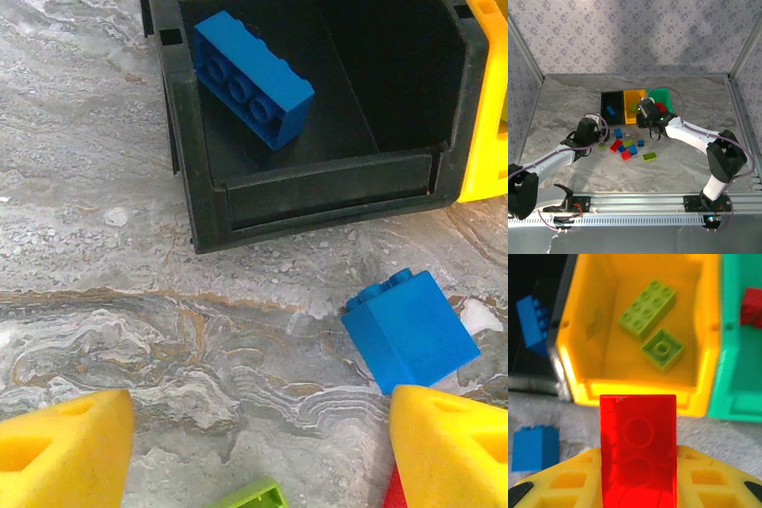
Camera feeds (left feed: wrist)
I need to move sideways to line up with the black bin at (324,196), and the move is 2.6 centimetres to the right.
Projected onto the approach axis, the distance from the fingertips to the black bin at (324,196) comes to 9.5 centimetres.
